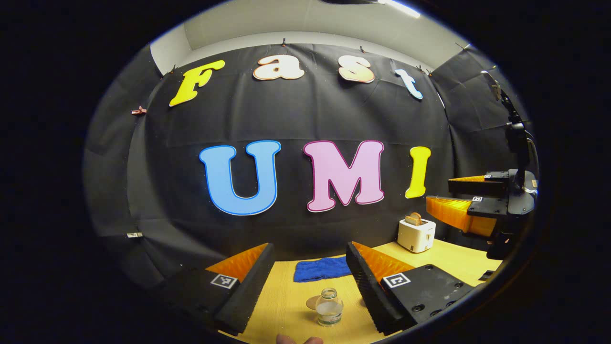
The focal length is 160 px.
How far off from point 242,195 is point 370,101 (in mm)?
721

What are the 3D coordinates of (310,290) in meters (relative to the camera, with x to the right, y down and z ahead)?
(0.003, 0.466, 0.402)

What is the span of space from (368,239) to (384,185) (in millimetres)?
317

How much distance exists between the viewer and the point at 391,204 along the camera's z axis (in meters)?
0.659

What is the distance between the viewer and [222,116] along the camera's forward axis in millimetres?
522

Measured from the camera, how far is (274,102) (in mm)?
549

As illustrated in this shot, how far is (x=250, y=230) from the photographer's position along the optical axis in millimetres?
575

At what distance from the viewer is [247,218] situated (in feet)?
1.858

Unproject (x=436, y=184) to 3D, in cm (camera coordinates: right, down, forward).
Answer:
(75.7, 6.6, 68.2)

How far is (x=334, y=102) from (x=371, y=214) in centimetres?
58.3

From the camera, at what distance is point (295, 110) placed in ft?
1.836

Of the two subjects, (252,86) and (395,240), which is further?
(395,240)

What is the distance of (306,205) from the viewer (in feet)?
1.943

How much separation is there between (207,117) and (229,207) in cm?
44.1

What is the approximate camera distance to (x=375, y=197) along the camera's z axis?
24.82 inches

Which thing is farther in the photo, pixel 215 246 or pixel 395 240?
pixel 395 240

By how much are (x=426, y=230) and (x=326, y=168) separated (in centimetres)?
58.1

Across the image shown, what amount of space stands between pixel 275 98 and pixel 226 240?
0.725 m

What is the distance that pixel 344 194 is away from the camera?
1.988 ft

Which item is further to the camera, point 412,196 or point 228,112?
point 412,196

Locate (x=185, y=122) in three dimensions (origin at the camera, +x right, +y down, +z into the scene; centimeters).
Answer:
(-56.3, -27.4, 49.4)
